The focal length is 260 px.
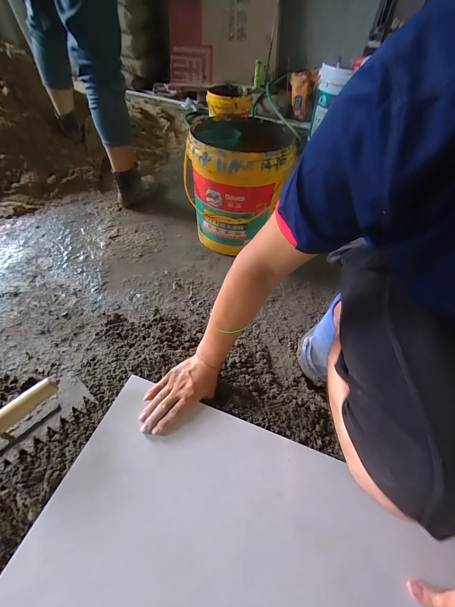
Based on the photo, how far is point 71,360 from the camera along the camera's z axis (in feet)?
2.072

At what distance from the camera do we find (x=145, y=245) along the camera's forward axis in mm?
932

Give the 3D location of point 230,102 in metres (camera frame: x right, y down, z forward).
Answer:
(0.017, -1.040, 1.331)

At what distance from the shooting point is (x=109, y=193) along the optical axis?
1.150m

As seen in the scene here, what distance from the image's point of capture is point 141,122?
4.752 ft

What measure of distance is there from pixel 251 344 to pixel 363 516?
0.397 meters

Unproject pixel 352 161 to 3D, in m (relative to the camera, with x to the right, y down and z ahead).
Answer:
(0.101, -0.114, 0.207)

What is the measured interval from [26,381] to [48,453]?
9.10 inches

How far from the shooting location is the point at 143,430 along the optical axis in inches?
18.28

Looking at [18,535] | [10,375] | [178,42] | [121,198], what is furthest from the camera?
[178,42]

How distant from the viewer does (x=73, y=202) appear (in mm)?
1058

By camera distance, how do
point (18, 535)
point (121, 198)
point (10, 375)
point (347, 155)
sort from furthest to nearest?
point (121, 198) → point (10, 375) → point (18, 535) → point (347, 155)

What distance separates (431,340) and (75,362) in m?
0.697

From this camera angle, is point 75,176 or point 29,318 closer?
point 29,318

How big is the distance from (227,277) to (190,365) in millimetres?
215

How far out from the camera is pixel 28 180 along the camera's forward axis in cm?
105.4

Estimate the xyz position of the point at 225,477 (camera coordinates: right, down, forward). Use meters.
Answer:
(-0.004, 0.310, 0.459)

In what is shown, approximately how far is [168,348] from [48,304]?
0.405 m

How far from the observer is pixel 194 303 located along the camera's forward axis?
780 mm

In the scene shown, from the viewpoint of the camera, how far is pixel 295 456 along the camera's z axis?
1.539 feet

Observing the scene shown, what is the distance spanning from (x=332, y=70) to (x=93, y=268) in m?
1.618

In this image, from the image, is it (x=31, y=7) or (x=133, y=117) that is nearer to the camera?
(x=31, y=7)
